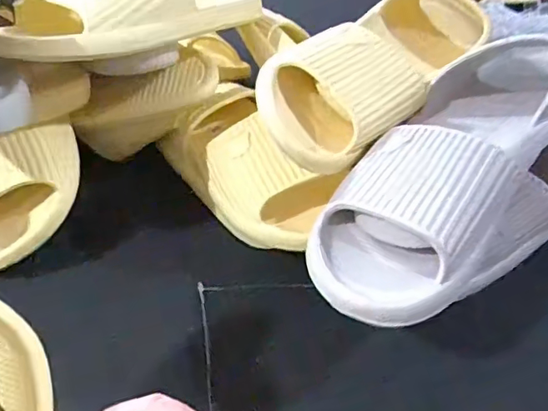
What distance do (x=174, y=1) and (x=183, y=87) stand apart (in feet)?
0.30

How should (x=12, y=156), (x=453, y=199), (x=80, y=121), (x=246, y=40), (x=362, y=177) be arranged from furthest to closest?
1. (x=246, y=40)
2. (x=80, y=121)
3. (x=12, y=156)
4. (x=362, y=177)
5. (x=453, y=199)

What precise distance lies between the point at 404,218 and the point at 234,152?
15.7 centimetres

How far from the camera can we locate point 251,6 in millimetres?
552

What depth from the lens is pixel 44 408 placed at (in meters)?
0.26

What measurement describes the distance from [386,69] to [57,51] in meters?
0.24

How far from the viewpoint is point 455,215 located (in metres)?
0.34

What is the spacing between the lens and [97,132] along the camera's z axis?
0.52 m

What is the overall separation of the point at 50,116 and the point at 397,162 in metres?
0.29

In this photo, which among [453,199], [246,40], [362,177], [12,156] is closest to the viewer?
[453,199]

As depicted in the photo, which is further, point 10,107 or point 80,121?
point 80,121

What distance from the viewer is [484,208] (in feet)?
1.14

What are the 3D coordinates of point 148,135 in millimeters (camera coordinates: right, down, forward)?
(-119, -67, 525)

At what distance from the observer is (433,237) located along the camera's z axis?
33.0 cm

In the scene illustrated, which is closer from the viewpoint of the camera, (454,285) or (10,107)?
(454,285)

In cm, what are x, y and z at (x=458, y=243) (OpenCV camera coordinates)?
(11.4, 2.3, 33.7)

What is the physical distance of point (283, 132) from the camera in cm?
39.9

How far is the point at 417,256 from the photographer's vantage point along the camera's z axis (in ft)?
1.17

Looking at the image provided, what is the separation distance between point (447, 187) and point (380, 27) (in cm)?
21.0

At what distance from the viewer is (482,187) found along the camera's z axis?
13.52 inches

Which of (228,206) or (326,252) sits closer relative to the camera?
(326,252)

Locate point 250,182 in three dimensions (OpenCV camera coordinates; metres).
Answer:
(-0.018, -0.018, 0.430)
